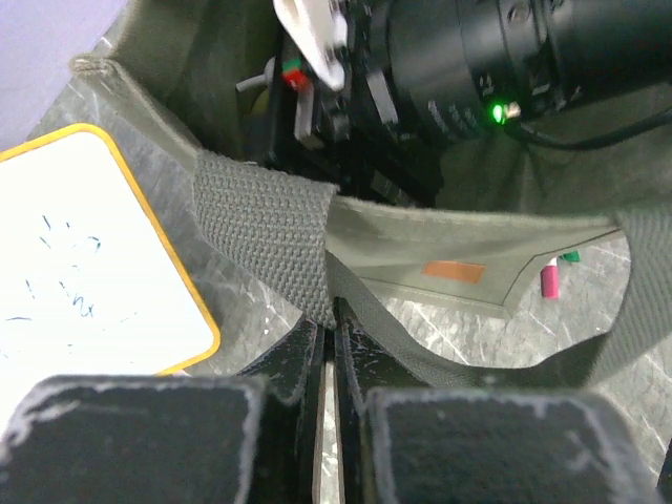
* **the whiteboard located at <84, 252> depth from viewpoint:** 12.5 in.
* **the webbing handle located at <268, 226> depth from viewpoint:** 4.3 in.
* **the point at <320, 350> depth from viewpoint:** 3.8 in.
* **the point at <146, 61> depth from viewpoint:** 5.7 in.
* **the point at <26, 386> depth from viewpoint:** 13.3 in.
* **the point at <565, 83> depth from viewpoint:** 5.0 in.
